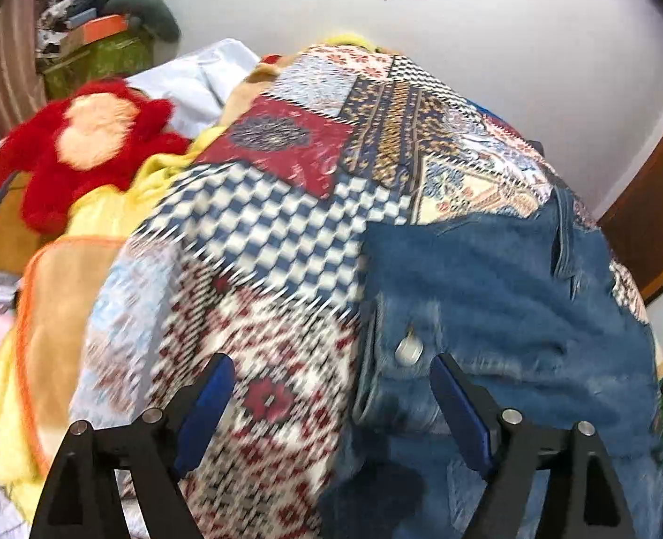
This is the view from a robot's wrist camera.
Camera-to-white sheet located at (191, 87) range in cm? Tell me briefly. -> It's roughly 49.4cm from the lens.
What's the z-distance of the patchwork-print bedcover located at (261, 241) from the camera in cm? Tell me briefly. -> It's about 24.3cm away.
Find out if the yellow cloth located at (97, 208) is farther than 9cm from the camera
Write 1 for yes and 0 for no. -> 1
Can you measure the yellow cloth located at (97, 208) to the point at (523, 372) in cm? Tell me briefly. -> I'd say 38.9cm.
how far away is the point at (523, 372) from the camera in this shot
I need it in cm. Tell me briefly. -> 18.0cm or so.
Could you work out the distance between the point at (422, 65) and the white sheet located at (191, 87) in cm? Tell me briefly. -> Just about 110.8cm.
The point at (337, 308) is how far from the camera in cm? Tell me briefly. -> I'd estimate 24.5cm.
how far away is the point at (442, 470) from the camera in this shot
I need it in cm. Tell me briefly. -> Close to 13.8cm.
